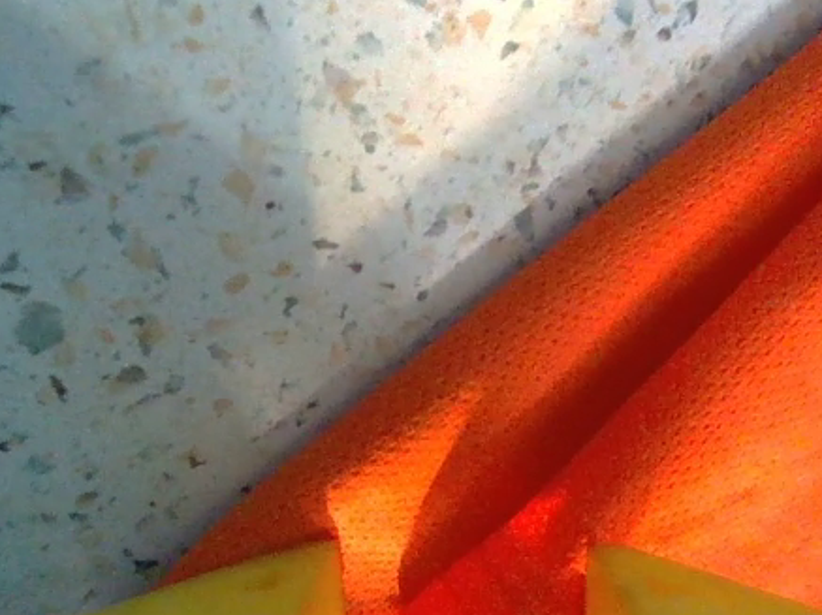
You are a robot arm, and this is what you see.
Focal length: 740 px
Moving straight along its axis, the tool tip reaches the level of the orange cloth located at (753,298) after 2.3 cm.
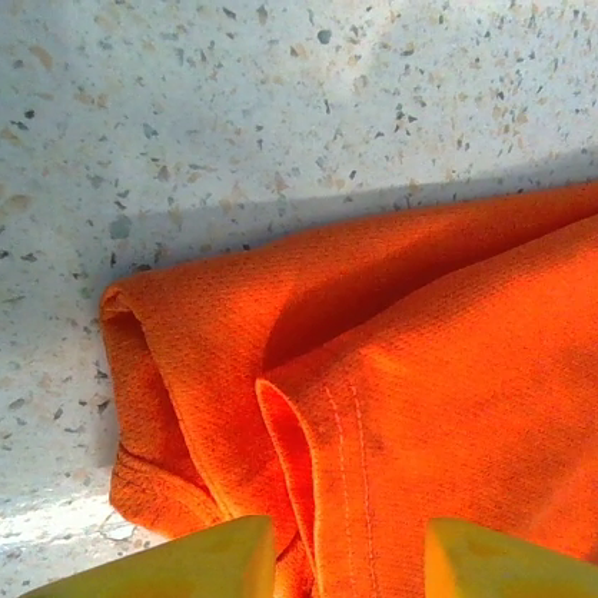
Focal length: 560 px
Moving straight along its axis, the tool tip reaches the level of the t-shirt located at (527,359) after 7.6 cm.
